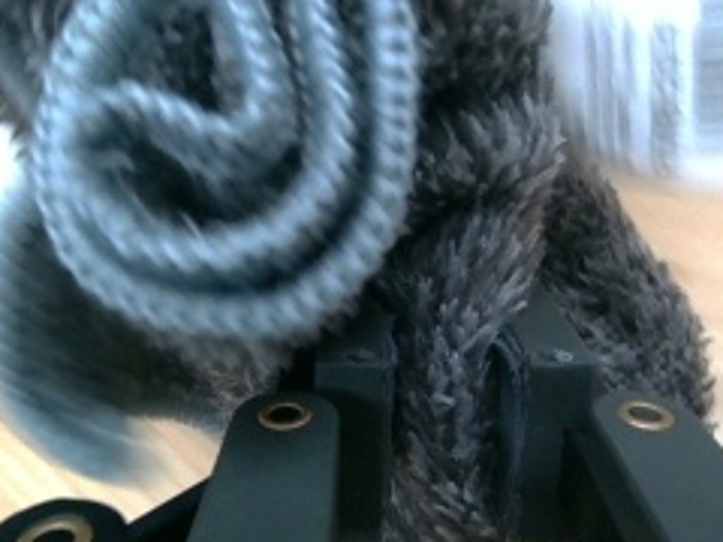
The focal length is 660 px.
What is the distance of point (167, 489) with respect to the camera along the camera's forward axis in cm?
19.9

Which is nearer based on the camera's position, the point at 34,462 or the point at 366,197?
the point at 366,197

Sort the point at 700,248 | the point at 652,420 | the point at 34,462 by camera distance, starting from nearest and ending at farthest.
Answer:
the point at 652,420, the point at 700,248, the point at 34,462

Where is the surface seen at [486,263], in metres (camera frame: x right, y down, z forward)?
(0.016, -0.001, 0.084)

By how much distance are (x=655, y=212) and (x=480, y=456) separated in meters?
0.146

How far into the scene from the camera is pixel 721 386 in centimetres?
16.7

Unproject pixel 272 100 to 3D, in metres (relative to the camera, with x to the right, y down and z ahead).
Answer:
(-0.010, -0.019, 0.072)

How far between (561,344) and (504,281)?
0.012 metres

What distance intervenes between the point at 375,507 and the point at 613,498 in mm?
28

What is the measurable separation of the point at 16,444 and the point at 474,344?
205 mm

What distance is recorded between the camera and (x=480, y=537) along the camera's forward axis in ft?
0.281

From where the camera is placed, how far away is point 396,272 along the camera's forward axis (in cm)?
8.7

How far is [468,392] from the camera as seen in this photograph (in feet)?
0.272

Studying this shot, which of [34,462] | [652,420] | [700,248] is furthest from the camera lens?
[34,462]

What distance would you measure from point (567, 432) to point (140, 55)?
6.5 centimetres

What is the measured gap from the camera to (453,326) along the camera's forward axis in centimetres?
8.3

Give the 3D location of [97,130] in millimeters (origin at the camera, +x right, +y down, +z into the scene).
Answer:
(-29, -16, 73)

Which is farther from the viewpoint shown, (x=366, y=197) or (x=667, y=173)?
(x=667, y=173)

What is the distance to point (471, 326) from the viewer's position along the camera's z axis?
8.3cm

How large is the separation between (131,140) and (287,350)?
0.031 metres

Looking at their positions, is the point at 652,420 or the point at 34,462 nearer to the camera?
the point at 652,420

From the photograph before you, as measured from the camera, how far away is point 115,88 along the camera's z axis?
0.241 ft

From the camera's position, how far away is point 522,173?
0.083 metres
